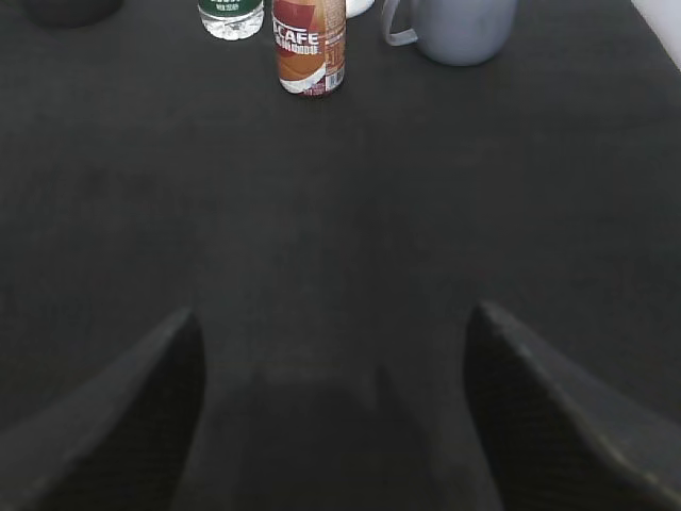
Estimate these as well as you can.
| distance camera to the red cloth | not in view |
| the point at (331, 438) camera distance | 258 millimetres |
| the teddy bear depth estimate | no teddy bear visible |
